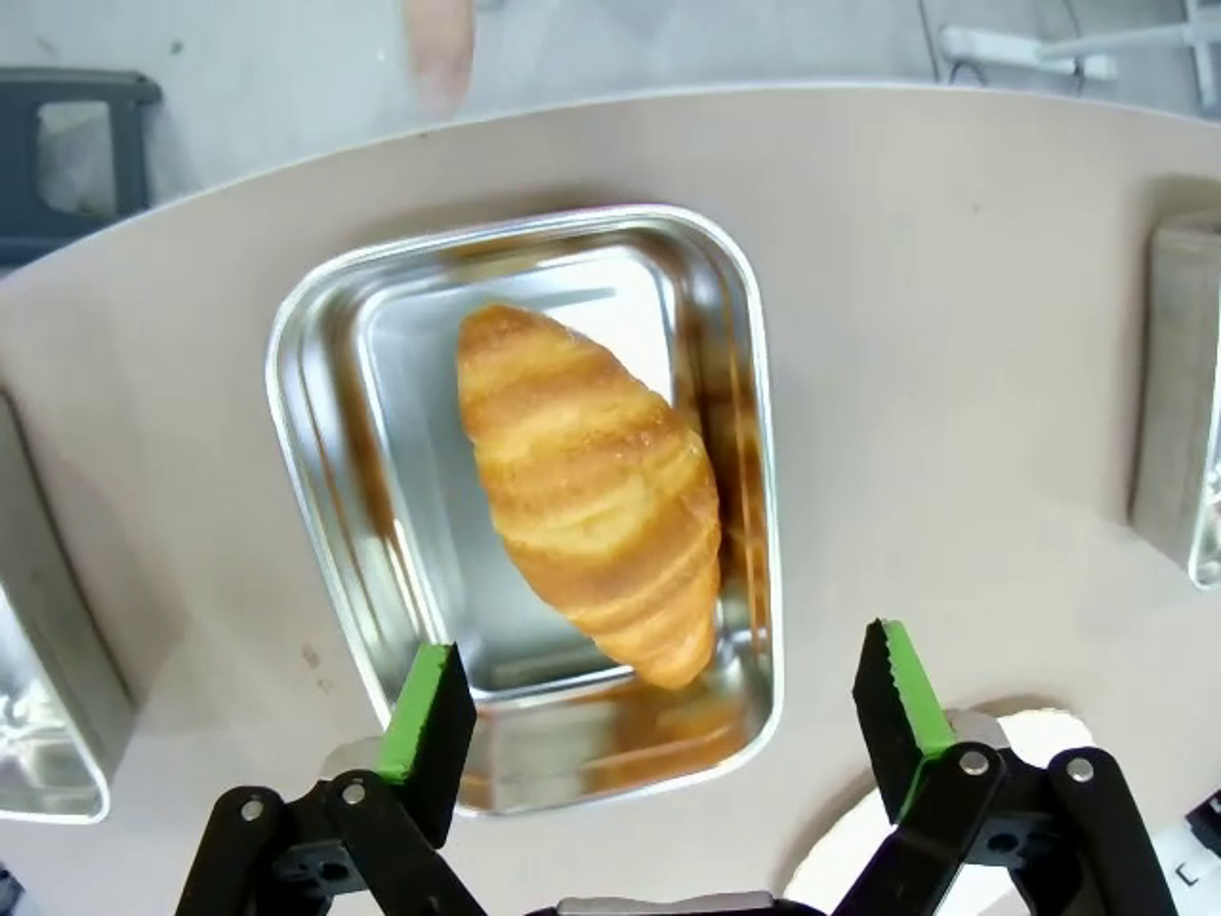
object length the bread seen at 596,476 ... 11 centimeters.
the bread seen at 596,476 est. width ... 6 centimeters.
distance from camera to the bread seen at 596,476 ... 19 centimeters.
